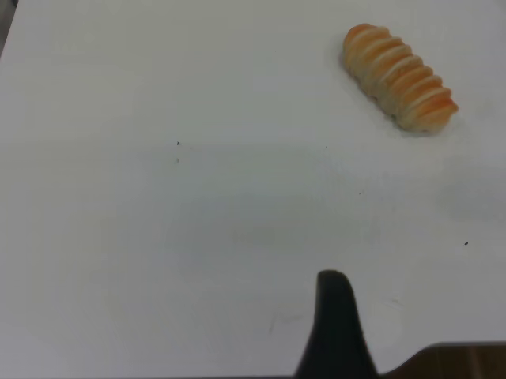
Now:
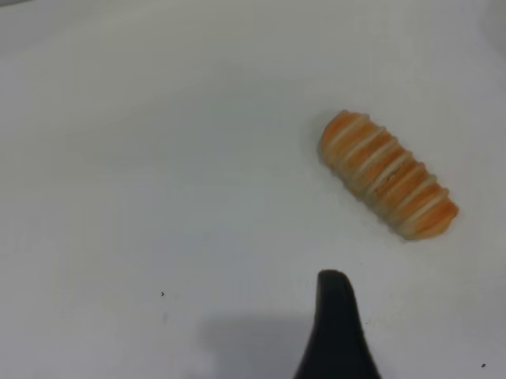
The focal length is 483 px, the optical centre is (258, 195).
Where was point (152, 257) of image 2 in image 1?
[175, 117]
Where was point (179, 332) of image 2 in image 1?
[189, 176]
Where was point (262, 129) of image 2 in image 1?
[292, 38]
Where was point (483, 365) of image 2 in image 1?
[467, 243]
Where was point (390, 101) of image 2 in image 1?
[408, 34]
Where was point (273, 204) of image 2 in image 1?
[292, 93]
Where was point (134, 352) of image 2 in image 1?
[145, 185]
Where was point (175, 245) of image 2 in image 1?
[197, 111]
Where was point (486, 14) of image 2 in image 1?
out of view
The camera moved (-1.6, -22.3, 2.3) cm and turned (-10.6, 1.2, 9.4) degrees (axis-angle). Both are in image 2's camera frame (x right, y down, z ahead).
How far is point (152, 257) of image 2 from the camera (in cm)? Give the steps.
In image 1: (175, 117)
Lens distortion: small
Corrected for the turn = (175, 117) rotated by (10.6, -1.2, -9.4) degrees = (141, 38)
Parallax in y = 38 - 257 = -219 px
Pixels from centre = 38 - 195 = -157 px
Depth = (focal length * move down - pixels from centre * move ahead) / parallax = (483 * (-22.3) - (-157) * 2.3) / (-219) = (-10770.9 - (-361.1)) / (-219) = -10409.8 / (-219) = 47.5 cm
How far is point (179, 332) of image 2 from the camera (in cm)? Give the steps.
In image 1: (189, 176)
Lens distortion: small
Corrected for the turn = (189, 176) rotated by (10.6, -1.2, -9.4) degrees = (167, 98)
Parallax in y = 98 - 332 = -234 px
Pixels from centre = 98 - 195 = -97 px
Depth = (focal length * move down - pixels from centre * move ahead) / parallax = (483 * (-22.3) - (-97) * 2.3) / (-234) = (-10770.9 - (-223.1)) / (-234) = -10547.8 / (-234) = 45.1 cm
